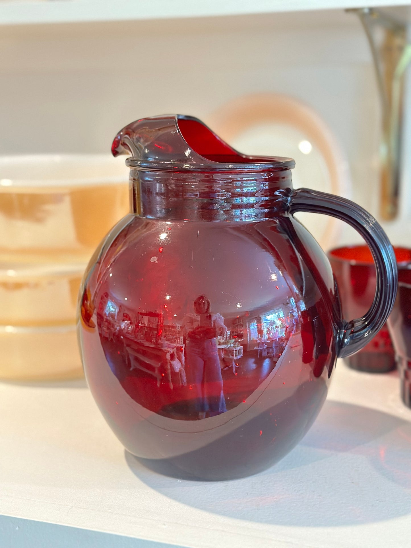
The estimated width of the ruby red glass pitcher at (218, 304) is 18.6 centimetres.
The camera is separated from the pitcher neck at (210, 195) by 52.3 centimetres.
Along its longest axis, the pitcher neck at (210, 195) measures 9.5 centimetres.
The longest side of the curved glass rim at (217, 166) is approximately 10.0 centimetres.
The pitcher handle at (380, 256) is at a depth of 54.0 centimetres.
